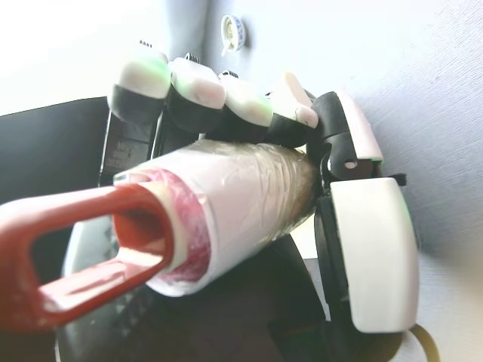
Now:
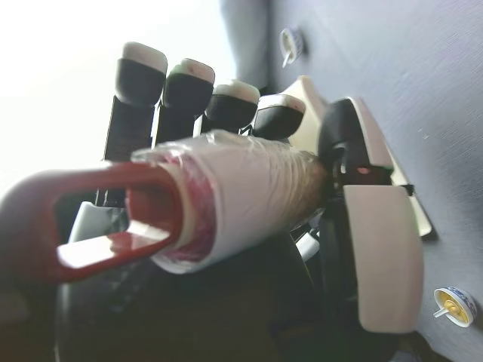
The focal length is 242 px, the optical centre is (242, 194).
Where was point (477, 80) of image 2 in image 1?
[424, 87]
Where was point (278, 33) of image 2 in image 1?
[218, 19]
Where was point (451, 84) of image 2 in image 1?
[397, 90]
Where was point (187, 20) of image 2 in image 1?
out of view
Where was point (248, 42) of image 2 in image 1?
[184, 23]
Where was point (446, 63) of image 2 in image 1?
[395, 67]
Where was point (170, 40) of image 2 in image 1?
out of view
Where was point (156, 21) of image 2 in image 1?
out of view
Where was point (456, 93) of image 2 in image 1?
[401, 100]
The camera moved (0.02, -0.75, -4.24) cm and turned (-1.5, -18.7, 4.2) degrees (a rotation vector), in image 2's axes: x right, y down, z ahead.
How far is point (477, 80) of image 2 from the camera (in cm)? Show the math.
In image 1: (424, 87)
Lens distortion: too large to triangulate
Estimated depth: about 14.3 cm
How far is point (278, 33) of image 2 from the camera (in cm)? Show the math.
In image 1: (218, 19)
Lens distortion: too large to triangulate
Estimated depth: about 36.7 cm
